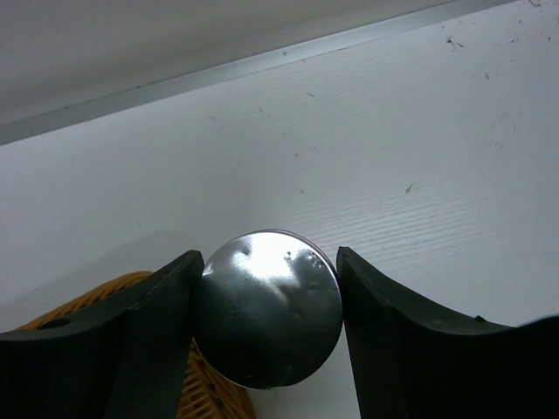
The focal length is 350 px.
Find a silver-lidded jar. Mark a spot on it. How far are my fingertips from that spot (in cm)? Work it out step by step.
Where the fingertips would meet: pixel (269, 257), depth ≈ 14.9 cm
Silver-lidded jar: pixel (266, 303), depth ≈ 11.7 cm
Forward = object depth - fingertip depth = 11.7 - 14.9 = -3.2 cm
Right of the fingertips ≈ 0.0 cm
Down from the fingertips ≈ 1.2 cm
Total distance = √(forward² + right² + down²) = √((-3.2)² + 0.0² + 1.2²) = 3.4 cm
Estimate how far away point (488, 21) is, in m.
0.305
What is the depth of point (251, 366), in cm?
11.6
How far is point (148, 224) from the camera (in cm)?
29.4
